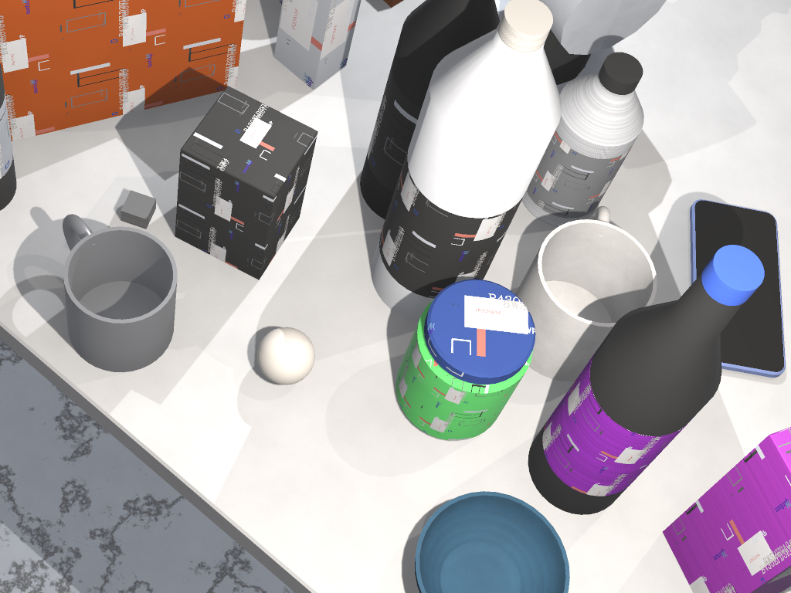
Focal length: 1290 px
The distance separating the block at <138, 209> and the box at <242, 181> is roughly thirteen centimetres.
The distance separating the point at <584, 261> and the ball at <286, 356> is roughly twenty-six centimetres.
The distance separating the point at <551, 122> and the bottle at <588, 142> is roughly seventeen centimetres.
